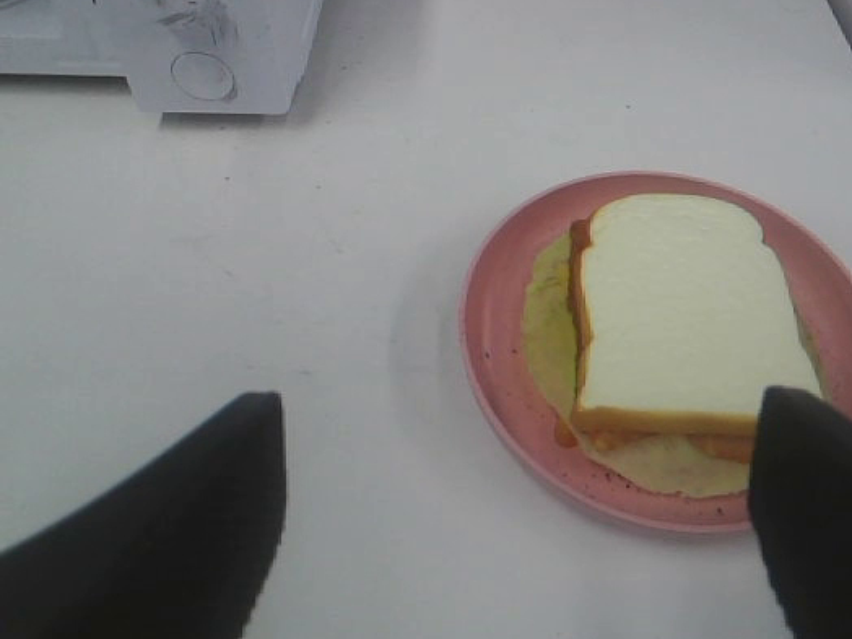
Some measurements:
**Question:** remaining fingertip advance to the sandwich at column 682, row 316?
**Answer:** 0.237 metres

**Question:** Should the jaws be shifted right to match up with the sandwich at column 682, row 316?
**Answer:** yes

